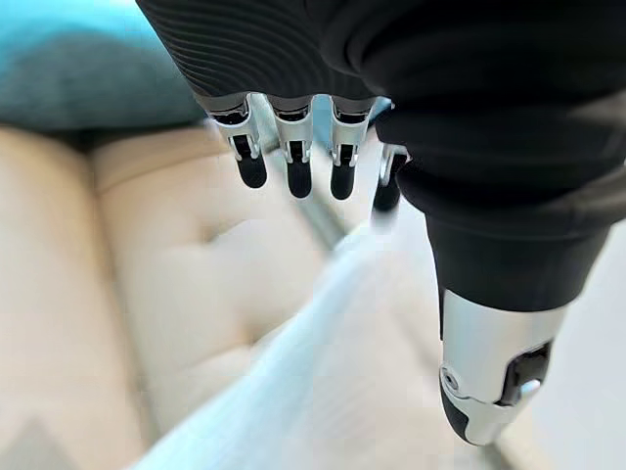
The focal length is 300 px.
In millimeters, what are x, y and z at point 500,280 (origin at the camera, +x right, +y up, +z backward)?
(36, -6, -61)

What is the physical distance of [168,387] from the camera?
1.361 ft

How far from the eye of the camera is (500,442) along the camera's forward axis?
1.277 feet

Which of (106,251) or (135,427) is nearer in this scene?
(135,427)

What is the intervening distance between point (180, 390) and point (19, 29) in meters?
0.610

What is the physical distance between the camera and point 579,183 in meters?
0.049

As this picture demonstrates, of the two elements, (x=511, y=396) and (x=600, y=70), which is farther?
(x=511, y=396)

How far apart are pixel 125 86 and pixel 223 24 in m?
0.623

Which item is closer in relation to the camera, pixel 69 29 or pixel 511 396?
pixel 511 396

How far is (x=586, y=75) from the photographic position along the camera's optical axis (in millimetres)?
42

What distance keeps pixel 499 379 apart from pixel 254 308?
439 mm

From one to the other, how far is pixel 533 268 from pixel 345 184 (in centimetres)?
14.3

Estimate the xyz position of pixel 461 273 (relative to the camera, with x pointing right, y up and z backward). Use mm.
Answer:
(30, -5, -66)

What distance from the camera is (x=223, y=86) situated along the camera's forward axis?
0.313 feet

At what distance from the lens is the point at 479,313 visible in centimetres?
6.7

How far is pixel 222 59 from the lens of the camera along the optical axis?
83 millimetres

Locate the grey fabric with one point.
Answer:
[323,363]

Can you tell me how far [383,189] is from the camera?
16.9cm
